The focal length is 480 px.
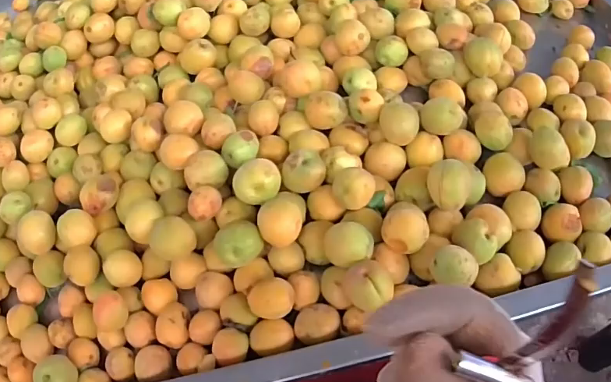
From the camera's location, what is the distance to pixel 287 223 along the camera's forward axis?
46.7cm

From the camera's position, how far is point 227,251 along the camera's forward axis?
0.460 meters

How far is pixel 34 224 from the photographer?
1.644ft

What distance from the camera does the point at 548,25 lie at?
729 mm

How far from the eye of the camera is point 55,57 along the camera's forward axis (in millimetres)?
622

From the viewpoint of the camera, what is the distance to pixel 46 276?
521 millimetres

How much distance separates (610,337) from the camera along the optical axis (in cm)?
67.2
